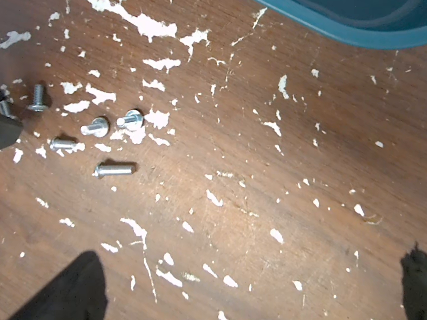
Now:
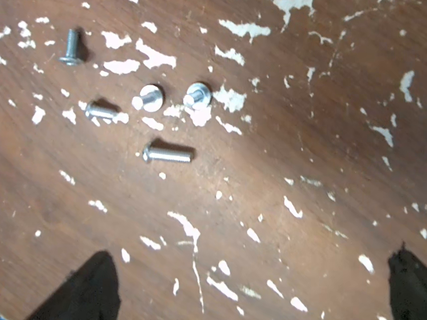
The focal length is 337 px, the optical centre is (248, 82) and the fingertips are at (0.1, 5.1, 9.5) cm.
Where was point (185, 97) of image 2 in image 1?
[124, 122]
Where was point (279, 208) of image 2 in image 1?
[204, 200]
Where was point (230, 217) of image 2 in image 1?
[168, 215]
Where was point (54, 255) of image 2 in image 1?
[36, 272]
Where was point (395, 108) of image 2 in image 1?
[278, 105]
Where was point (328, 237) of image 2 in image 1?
[245, 218]
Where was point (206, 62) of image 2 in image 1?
[137, 93]
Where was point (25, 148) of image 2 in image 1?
[9, 184]
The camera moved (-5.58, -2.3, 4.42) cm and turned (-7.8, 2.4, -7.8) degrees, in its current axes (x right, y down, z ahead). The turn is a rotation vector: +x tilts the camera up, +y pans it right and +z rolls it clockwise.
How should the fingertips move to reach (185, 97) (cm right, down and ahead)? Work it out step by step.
Same point in image 1: (124, 122)
Lens distortion: small
Without the rotation = (124, 122) rotated by (7.8, -2.4, 7.8) degrees = (107, 58)
Shift in x = 107 - 185 = -78 px
Pixels from centre = 107 - 248 = -141 px
Depth = (focal length × move right - pixels from centre × move ahead) / shift = (337 × (-5.58) - (-141) × 4.42) / (-78) = (-1880.46 - (-623.22)) / (-78) = -1257.24 / (-78) = 16.1 cm
Right of the camera = (x - centre x) × depth / focal length = (185 - 248) × 16.1 / 337 = -3.0 cm
Down from the camera = (y - centre y) × depth / focal length = (97 - 82) × 16.1 / 337 = 0.7 cm
From the fingertips = (right, down, depth) - fingertips = (-3.0, 0.7, 16.1) - (0.1, 5.1, 9.5) = (-3.1, -4.4, 6.6) cm
If I closed now, would that point be between the fingertips? no
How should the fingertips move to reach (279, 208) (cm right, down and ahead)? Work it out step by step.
Same point in image 1: (204, 200)
Lens distortion: small
Without the rotation = (204, 200) rotated by (7.8, -2.4, 7.8) degrees = (179, 144)
Shift in x = 179 - 279 = -100 px
Pixels from centre = 179 - 248 = -69 px
Depth = (focal length × move right - pixels from centre × move ahead) / shift = (337 × (-5.58) - (-69) × 4.42) / (-100) = (-1880.46 - (-304.98)) / (-100) = -1575.48 / (-100) = 15.8 cm
Right of the camera ≈ 1.5 cm
Down from the camera ≈ 5.5 cm
From the fingertips = (right, down, depth) - fingertips = (1.5, 5.5, 15.8) - (0.1, 5.1, 9.5) = (1.4, 0.4, 6.3) cm
If I closed now, would that point be between the fingertips? no
